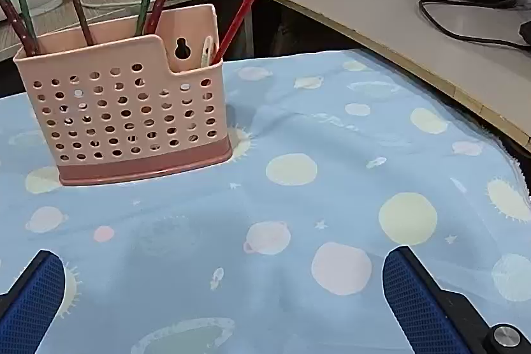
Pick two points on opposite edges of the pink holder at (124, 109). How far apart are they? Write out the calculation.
Actual size ≈ 15.9 cm
Edge pixels: (111, 20), (140, 179)
Size in pixels = √((140 − 111)² + (179 − 20)²) = 162 px
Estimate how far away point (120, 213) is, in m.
0.355
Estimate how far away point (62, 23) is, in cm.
62.3
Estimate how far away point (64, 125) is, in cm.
35.1
